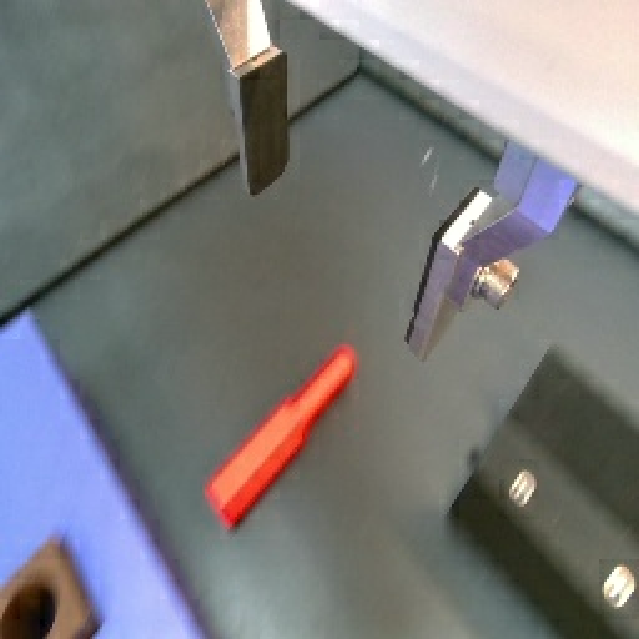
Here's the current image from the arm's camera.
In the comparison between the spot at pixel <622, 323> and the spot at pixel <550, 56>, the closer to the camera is the spot at pixel <550, 56>.
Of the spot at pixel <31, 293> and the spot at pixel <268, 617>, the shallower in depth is the spot at pixel <268, 617>.
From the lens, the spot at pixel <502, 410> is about 24.3cm away.
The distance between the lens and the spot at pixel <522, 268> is 29.7cm.
